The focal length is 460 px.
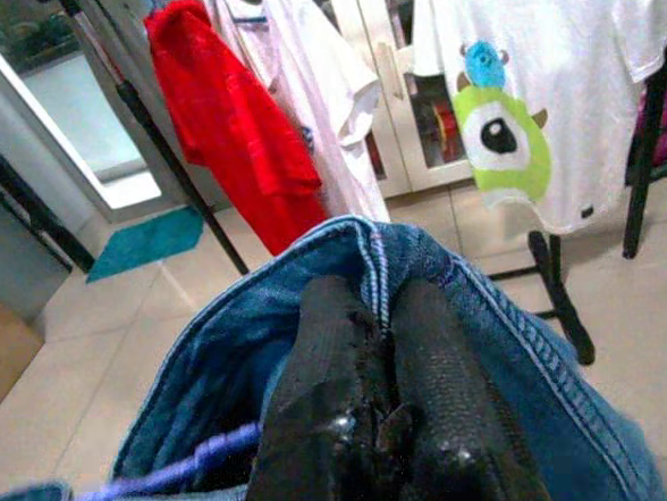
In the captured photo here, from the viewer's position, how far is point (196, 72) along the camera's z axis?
70.5cm

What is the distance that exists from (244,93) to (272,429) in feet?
2.026

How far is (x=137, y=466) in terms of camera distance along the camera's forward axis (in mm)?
148

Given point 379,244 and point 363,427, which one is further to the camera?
point 379,244

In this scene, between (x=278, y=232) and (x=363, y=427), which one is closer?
(x=363, y=427)

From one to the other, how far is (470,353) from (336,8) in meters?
1.132

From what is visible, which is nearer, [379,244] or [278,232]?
[379,244]

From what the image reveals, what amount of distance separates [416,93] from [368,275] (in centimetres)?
116.7

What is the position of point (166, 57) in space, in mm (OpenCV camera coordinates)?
(-268, -310, 728)

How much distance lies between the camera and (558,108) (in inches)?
27.46

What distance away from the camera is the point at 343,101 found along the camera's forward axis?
2.053 feet

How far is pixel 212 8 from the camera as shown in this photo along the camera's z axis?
2.350 ft

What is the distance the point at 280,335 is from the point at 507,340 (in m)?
0.066

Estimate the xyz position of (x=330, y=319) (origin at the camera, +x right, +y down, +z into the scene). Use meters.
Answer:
(0.000, 0.011, 0.074)

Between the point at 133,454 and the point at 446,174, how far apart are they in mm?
1214

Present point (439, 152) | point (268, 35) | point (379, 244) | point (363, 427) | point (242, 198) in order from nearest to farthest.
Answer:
point (363, 427), point (379, 244), point (268, 35), point (242, 198), point (439, 152)

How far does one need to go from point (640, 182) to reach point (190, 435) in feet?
3.120

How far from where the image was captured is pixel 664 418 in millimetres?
756

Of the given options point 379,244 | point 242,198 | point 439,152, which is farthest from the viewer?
point 439,152

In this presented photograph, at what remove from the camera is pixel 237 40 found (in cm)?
70.3

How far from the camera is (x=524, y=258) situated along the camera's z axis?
3.500 feet

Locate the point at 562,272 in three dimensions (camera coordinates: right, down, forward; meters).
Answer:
(0.515, 0.048, 1.020)

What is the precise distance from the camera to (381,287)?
3.44 inches
